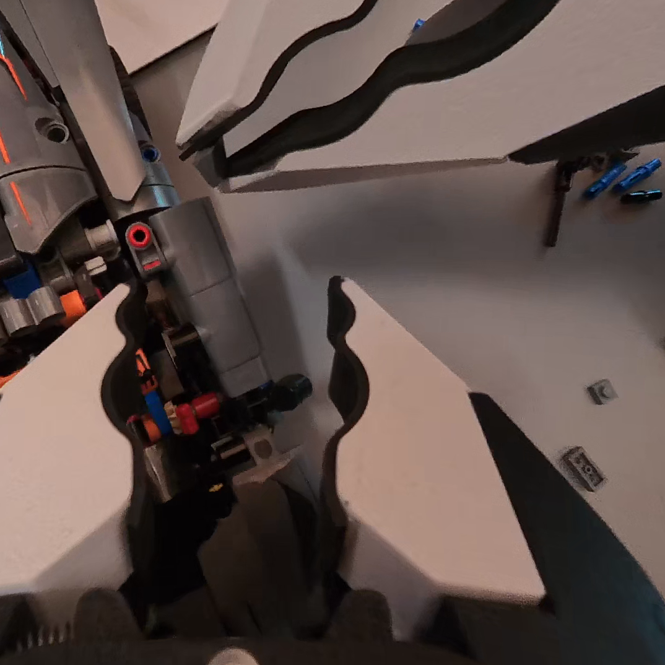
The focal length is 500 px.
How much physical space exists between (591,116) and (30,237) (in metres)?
0.119

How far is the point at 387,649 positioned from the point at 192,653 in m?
0.020

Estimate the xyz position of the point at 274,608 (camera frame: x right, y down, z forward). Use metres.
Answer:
(-0.016, 0.073, 0.130)

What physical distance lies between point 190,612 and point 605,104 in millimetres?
143

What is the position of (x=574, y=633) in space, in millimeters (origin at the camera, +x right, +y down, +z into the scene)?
(26, 34, 63)

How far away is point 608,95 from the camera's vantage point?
9.3 centimetres

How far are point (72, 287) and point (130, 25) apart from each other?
5.54 inches

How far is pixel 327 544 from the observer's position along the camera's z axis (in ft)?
0.248

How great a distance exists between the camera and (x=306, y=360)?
7.85 inches

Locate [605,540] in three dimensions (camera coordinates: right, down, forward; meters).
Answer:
(0.035, 0.028, 0.074)

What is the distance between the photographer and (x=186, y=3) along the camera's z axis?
0.210 metres

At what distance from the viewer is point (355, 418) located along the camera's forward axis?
9.4 cm

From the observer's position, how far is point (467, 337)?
22.0 centimetres

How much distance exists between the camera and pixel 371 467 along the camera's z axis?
7.9 centimetres

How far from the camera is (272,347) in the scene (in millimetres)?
196

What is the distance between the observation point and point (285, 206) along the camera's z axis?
20.9 cm
